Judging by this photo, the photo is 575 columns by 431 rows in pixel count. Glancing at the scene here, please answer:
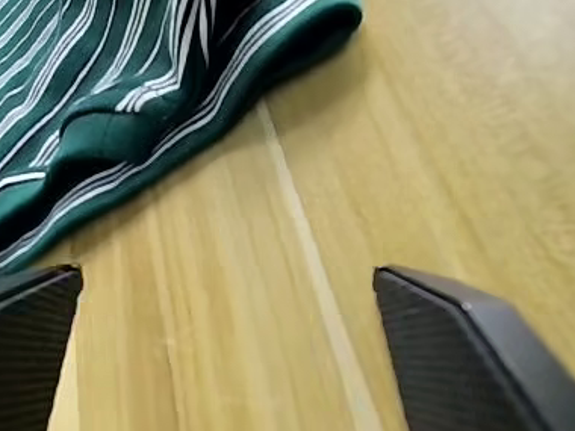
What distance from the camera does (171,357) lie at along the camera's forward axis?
140 mm

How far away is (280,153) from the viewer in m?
0.14

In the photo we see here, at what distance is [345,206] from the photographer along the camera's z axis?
0.416ft

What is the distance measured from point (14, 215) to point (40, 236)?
0.02 meters

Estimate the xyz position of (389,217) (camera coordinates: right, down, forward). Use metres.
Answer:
(0.025, 0.000, 0.120)

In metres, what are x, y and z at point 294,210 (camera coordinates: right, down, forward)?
(0.002, -0.001, 0.134)

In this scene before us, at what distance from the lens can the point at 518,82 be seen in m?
0.12

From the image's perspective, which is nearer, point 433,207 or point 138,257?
point 433,207

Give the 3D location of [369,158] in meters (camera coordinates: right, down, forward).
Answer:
(0.022, -0.015, 0.127)

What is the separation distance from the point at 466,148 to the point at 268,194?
54 mm

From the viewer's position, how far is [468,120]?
118 mm

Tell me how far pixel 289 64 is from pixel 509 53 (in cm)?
6.0

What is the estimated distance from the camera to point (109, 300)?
15.9 cm

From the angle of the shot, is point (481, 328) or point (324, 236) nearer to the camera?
point (481, 328)

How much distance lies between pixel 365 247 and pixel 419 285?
3.8 cm

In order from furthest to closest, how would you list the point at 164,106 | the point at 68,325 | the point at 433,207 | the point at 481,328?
the point at 164,106, the point at 433,207, the point at 68,325, the point at 481,328

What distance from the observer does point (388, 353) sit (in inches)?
4.33

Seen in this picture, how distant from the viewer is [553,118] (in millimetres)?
110

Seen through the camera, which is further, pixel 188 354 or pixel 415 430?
pixel 188 354

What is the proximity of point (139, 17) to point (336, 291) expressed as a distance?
0.420 ft

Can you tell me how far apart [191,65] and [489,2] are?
3.40 inches

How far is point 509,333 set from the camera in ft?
0.23

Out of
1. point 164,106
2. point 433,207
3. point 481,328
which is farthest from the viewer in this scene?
point 164,106
